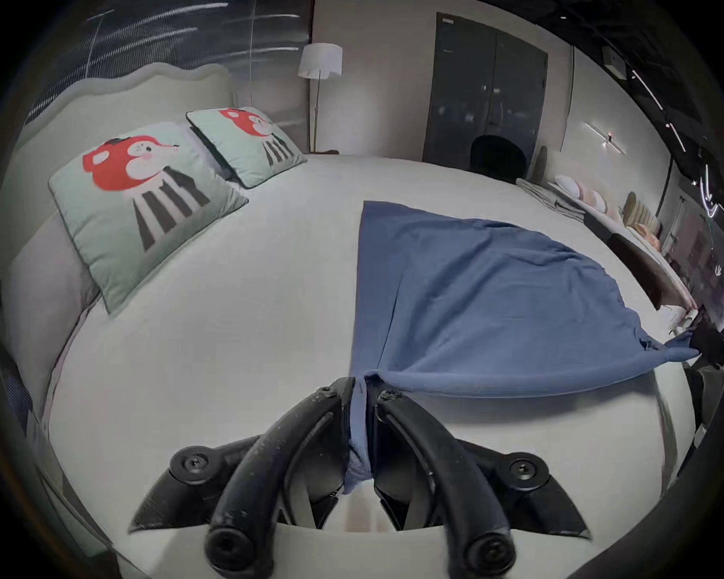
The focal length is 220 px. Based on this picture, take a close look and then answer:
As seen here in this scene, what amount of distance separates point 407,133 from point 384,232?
2.453 metres

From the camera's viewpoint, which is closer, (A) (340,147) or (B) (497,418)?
(B) (497,418)

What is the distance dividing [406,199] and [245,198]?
422 mm

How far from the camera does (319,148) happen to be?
225.5cm

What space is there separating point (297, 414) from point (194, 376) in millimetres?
187

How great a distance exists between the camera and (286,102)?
1481 millimetres

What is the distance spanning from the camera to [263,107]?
120.6 cm

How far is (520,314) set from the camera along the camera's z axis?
21.7cm

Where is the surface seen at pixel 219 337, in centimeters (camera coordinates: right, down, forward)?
(-16.1, 5.4, 20.8)

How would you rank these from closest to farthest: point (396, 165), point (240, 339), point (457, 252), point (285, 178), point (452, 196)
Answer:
1. point (240, 339)
2. point (457, 252)
3. point (452, 196)
4. point (285, 178)
5. point (396, 165)

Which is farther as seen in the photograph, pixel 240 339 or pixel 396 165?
pixel 396 165

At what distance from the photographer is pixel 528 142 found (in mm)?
1788

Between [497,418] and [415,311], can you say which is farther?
[415,311]

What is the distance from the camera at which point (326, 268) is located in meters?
0.299

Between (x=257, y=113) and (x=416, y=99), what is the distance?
2.055 meters

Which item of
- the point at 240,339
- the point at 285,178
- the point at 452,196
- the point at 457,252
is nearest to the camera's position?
the point at 240,339

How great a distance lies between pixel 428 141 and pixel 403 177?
6.728 feet

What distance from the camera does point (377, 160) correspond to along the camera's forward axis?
91.3 cm

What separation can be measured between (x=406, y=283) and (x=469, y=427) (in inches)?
6.78

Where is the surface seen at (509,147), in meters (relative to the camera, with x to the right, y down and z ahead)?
(1.228, -1.192, 1.289)

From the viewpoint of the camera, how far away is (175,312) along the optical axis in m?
0.226

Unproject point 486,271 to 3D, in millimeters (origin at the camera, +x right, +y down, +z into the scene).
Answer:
(172, -25, 270)

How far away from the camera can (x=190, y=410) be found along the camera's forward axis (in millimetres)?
145
